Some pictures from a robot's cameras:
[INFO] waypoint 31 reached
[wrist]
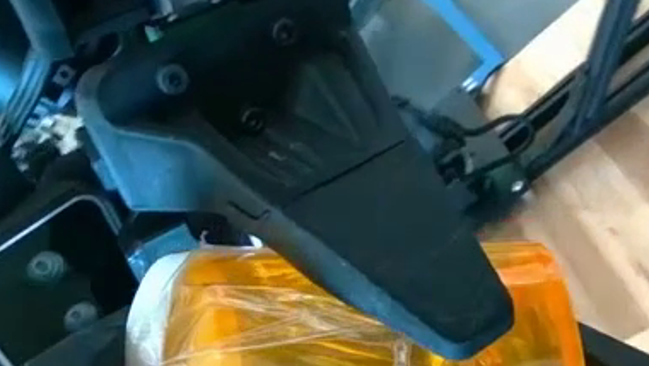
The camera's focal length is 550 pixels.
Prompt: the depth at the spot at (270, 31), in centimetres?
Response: 10.3 centimetres

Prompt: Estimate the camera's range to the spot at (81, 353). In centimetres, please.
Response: 7.5 centimetres

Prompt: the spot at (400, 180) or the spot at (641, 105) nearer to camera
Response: The spot at (400, 180)

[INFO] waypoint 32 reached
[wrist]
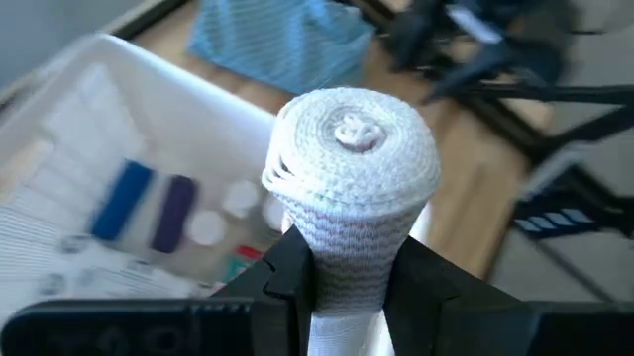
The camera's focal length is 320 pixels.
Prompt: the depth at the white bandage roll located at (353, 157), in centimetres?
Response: 7.3 centimetres

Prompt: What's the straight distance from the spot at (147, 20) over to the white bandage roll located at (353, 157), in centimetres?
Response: 61.6 centimetres

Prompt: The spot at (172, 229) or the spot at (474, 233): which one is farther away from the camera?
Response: The spot at (474, 233)

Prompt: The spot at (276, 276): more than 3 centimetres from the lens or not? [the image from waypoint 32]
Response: Yep

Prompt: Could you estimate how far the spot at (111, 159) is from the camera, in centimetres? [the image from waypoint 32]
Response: 40.6 centimetres

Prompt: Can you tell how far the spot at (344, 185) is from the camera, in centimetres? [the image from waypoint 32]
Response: 6.8 centimetres

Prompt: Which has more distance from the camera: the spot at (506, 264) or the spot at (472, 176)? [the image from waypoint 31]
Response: The spot at (472, 176)

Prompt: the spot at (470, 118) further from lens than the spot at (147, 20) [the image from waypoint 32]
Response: Yep

